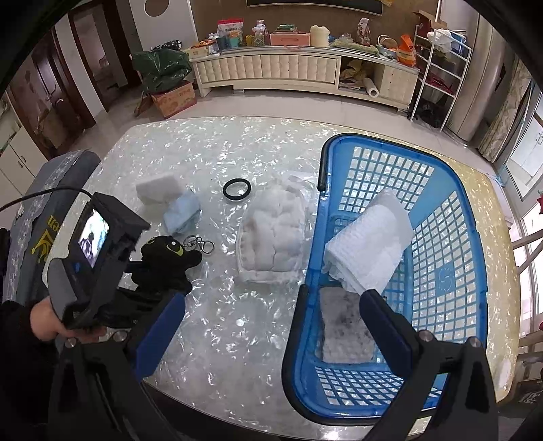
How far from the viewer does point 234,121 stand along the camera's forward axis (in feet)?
1.51

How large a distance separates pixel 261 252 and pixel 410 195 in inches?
8.60

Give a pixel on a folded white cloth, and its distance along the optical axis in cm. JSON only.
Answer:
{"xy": [367, 251], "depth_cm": 21.1}

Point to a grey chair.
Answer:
[63,205]

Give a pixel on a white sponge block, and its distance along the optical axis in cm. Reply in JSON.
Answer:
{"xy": [157, 188], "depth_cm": 31.5}

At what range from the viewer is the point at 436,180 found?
0.651 feet

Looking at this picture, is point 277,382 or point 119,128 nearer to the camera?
point 277,382

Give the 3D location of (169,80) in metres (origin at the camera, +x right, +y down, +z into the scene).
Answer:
(-0.793, -1.155, 1.137)

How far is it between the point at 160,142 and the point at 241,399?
0.57 m

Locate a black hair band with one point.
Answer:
(237,189)

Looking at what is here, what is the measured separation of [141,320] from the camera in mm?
73

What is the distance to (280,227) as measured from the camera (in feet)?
0.91

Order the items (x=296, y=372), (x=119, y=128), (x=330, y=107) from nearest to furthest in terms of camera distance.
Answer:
(x=296, y=372)
(x=330, y=107)
(x=119, y=128)

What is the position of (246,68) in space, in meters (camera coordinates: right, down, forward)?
(-0.196, -1.227, 1.207)

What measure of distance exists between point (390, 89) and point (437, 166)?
1.47 meters

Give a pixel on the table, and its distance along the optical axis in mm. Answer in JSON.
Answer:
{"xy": [217, 332], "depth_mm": 239}

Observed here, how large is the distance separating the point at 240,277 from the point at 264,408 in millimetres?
181

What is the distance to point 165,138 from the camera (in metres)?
0.46

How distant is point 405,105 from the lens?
3.747 feet

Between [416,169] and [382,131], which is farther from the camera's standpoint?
[382,131]

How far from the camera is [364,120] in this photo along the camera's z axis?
3.778ft

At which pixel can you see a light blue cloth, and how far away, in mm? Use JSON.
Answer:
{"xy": [181, 211], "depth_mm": 309}

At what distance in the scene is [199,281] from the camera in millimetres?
274
